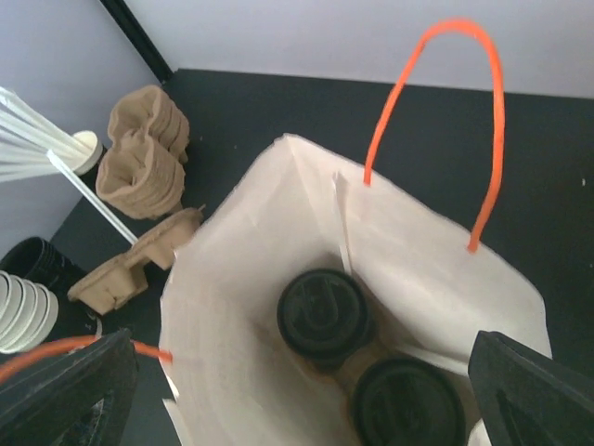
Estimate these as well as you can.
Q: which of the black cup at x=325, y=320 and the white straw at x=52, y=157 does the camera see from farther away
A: The white straw
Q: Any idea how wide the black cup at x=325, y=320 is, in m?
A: 0.083 metres
